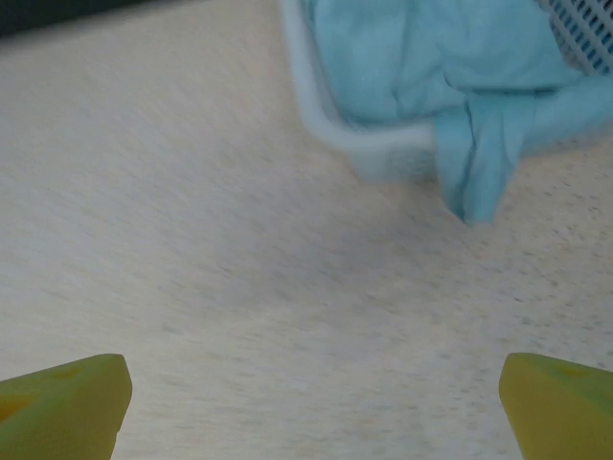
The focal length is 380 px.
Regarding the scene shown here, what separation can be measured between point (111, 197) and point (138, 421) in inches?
7.50

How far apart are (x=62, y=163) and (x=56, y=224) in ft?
0.23

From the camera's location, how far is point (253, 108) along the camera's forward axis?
0.36m

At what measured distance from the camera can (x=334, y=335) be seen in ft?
0.85

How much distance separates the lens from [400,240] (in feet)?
0.93

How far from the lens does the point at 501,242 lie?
0.27 meters

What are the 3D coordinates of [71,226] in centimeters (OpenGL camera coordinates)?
(-20.8, 0.6, -32.7)

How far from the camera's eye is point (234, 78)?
1.257ft

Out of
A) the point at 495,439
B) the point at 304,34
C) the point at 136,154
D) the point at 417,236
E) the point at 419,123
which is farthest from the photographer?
the point at 136,154

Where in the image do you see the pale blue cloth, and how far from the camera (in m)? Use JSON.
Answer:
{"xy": [479, 168], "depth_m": 0.194}

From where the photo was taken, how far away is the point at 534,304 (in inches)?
9.90

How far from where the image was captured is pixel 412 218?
290 millimetres

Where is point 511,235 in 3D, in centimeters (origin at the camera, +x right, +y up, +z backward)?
(15.0, -0.1, -27.4)

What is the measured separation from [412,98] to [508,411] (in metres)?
0.26

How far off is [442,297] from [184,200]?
222mm

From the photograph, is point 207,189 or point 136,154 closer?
point 207,189

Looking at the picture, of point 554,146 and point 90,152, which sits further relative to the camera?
point 90,152

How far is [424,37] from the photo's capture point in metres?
0.31
